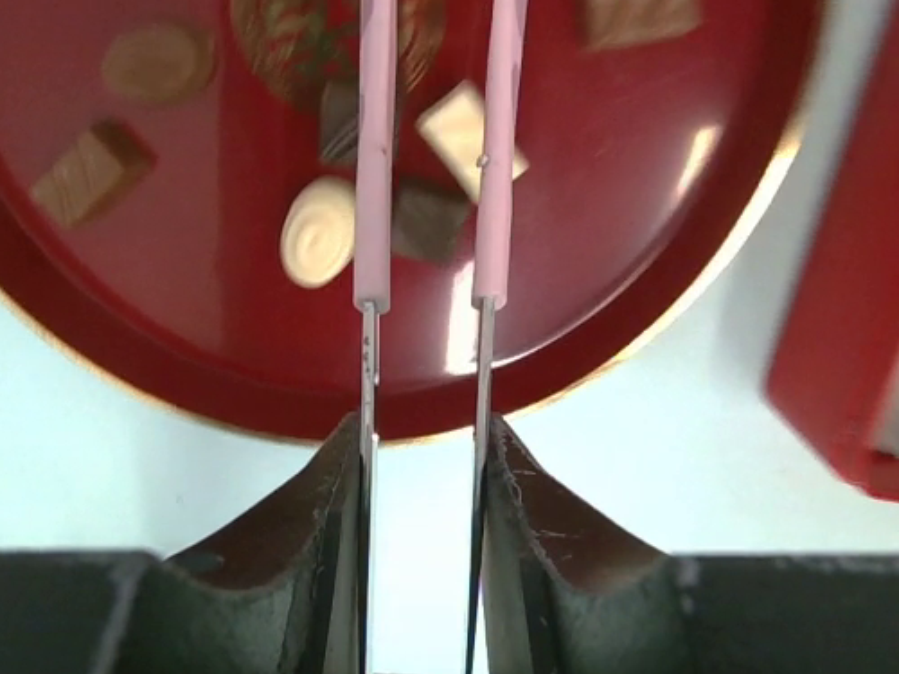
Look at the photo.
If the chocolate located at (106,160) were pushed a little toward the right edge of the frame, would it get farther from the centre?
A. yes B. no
B.

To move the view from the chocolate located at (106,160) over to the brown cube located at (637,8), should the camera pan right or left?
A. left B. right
B.

